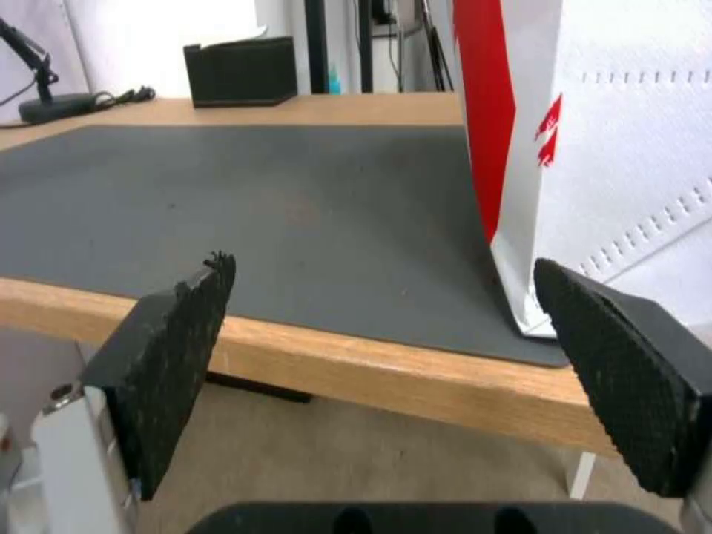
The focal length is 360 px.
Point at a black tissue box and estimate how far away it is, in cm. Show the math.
Pixel: (243, 73)
Endpoints: (189, 78), (295, 69)
Size in the image = sqrt((295 - 189)^2 + (78 - 69)^2) = 106 px
Actual size ≈ 23.0 cm
Depth = focal length * actual size / size in the image = 360 * 23.0 / 106 = 78.1 cm
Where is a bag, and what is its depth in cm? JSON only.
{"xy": [587, 95], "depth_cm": 18.2}
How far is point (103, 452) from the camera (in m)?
0.07
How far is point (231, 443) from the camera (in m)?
1.16
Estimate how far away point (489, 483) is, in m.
1.00
